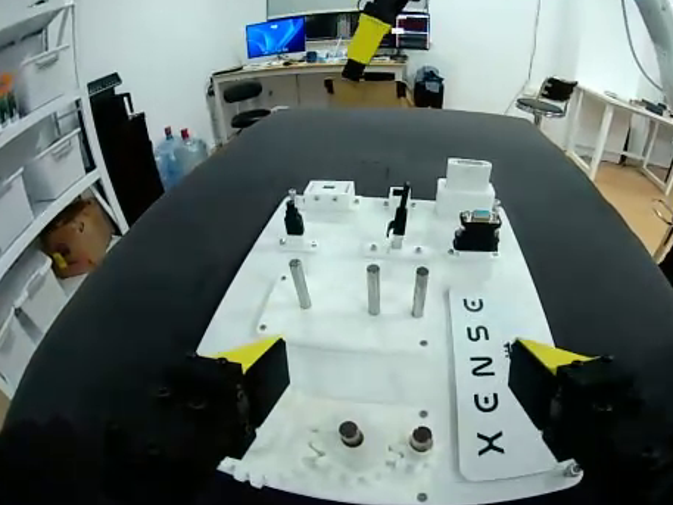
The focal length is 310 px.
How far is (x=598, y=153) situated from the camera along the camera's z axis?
1.593 meters

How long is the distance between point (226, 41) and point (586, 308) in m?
3.196

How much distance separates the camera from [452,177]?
28.8 centimetres

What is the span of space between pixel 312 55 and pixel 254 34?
75.4 centimetres

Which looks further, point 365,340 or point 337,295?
point 337,295

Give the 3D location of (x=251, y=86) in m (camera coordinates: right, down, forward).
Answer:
(-0.704, -1.228, 2.062)

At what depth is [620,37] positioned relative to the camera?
1.194 metres

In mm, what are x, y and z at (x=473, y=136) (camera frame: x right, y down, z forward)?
(264, -230, 537)

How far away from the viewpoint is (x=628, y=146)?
2.047 meters

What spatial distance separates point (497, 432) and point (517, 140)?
22.74 inches

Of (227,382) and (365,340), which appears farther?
(365,340)

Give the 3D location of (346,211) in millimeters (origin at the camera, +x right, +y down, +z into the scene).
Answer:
(11, -44, 328)

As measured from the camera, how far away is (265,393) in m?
0.093

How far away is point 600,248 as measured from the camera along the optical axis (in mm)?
246

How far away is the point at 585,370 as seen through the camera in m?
0.060

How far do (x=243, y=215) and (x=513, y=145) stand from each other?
49.5 cm

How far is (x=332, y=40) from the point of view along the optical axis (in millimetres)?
2661

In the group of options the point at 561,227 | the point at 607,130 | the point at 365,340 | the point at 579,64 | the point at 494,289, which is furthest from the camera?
the point at 579,64

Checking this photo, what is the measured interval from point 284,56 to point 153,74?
54.59 inches

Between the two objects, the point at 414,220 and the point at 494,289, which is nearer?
the point at 494,289

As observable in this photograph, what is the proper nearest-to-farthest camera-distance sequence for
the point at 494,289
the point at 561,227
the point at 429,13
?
the point at 494,289 → the point at 561,227 → the point at 429,13

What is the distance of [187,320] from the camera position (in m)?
0.236

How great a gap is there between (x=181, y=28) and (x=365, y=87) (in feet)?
5.591
